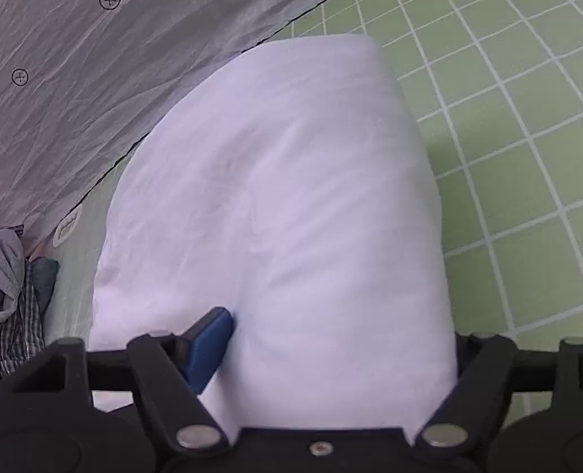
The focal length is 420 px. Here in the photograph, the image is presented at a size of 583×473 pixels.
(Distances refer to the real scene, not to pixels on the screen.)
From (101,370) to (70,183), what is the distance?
0.60m

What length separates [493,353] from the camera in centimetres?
8.2

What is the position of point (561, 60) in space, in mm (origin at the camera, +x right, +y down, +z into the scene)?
(151, -98, 186)

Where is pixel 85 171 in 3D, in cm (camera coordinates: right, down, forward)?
(-31.3, -9.3, 57.5)

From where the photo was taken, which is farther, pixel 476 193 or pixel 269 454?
pixel 476 193

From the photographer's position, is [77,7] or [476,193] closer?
[476,193]

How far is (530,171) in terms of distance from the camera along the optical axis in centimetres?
17.7

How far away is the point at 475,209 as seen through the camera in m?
0.19

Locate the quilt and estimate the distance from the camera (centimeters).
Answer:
(34, 46), 43.6 centimeters

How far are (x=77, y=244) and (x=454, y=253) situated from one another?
483 millimetres

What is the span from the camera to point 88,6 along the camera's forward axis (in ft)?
1.33

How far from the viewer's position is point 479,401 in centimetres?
6.4

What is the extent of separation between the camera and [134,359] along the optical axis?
0.279ft

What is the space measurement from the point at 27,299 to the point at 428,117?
52.0 cm

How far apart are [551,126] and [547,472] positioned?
0.613 ft

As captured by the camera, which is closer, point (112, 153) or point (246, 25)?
point (246, 25)

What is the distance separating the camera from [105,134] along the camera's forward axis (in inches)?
21.31

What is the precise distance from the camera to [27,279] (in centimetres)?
49.7
